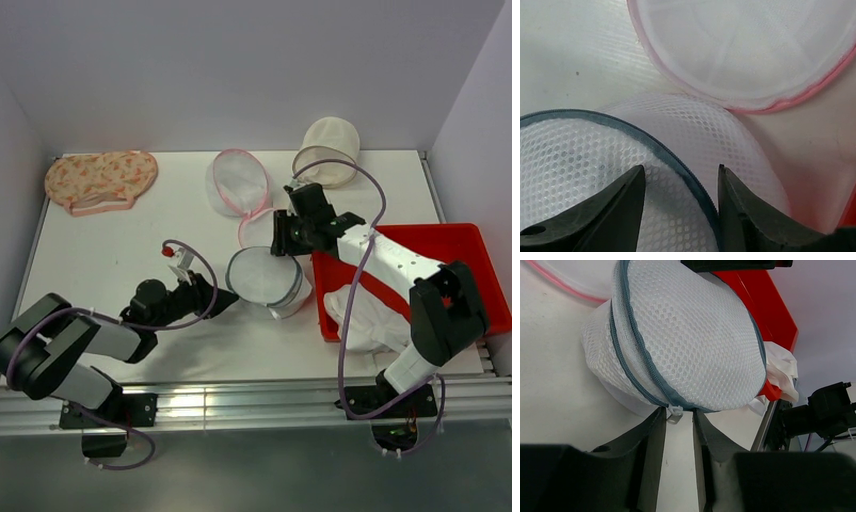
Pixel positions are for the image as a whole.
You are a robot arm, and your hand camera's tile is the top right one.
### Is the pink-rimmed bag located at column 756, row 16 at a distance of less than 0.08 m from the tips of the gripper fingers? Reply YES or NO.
NO

